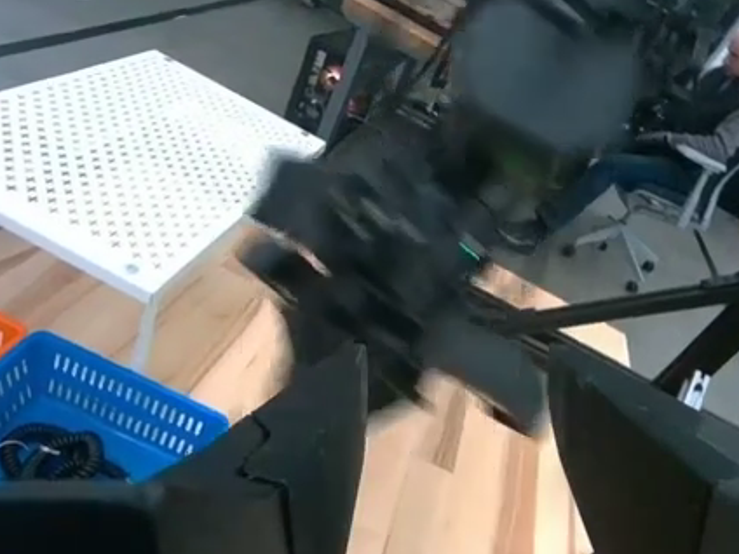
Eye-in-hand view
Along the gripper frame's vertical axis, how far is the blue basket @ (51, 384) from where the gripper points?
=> down: 16.8 cm
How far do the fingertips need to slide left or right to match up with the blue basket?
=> left: 28.1 cm
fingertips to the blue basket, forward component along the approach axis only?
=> 26.5 cm
